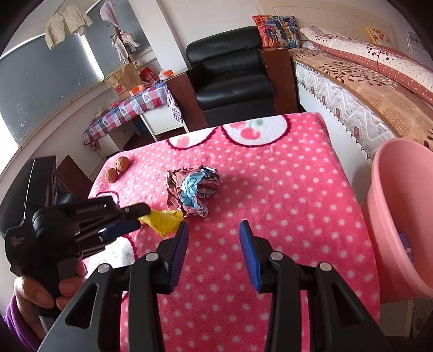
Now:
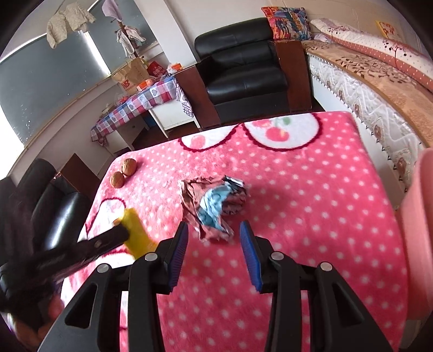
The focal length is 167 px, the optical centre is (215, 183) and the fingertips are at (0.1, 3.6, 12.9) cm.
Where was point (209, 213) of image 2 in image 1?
[188, 195]
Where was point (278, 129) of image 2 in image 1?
[251, 129]
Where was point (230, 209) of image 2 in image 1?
[206, 192]
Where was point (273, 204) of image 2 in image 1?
[242, 188]
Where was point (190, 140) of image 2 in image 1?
[176, 140]
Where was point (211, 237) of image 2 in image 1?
[189, 213]
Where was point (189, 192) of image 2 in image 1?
[173, 180]
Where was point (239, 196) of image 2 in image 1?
[212, 181]
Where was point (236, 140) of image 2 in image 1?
[215, 140]
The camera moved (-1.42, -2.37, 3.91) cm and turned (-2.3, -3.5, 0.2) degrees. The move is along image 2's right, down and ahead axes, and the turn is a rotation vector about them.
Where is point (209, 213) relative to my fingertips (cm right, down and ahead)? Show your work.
In image 1: (188, 195)
Lens distortion: small
Corrected for the turn = (188, 195) rotated by (2.3, 3.5, -0.2) degrees = (198, 188)
Disparity in y = 188 − 213 = -25 px
Pixels from centre = 188 − 183 = 5 px
Depth = (focal length × move down − pixels from centre × move ahead) ÷ disparity = (167 × (-2.37) − 5 × 3.91) ÷ (-25) = (-395.79 − 19.55) ÷ (-25) = -415.34 ÷ (-25) = 16.6 cm
Right of the camera = (x − centre x) × depth ÷ focal length = (209 − 215) × 16.6 ÷ 167 = -0.6 cm
Down from the camera = (y − centre y) × depth ÷ focal length = (213 − 183) × 16.6 ÷ 167 = 3.0 cm
Offset = (right, down, depth) − fingertips = (-0.6, 3.0, 16.6) − (0.1, 3.6, 12.9) = (-0.7, -0.6, 3.7) cm
Between the fingers? no
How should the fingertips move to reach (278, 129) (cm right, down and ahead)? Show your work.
In image 1: (251, 129)
Lens distortion: too large to triangulate
Depth by eye ≈ 22.6 cm
Right of the camera ≈ 9.4 cm
Down from the camera ≈ -8.0 cm
Offset = (right, down, depth) − fingertips = (9.4, -8.0, 22.6) − (0.1, 3.6, 12.9) = (9.3, -11.6, 9.7) cm
Between the fingers? no
